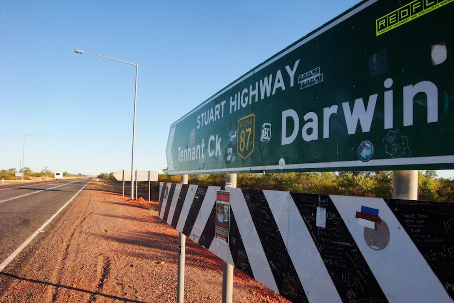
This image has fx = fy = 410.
The actual length of the paper poster on barrier is close to 0.4m.
The Euclidean distance from the national route 87 shield at (x=246, y=136) to the paper poster on barrier at (x=223, y=215) measures 0.7m.
The estimated length of the national route 87 shield is 0.4m.
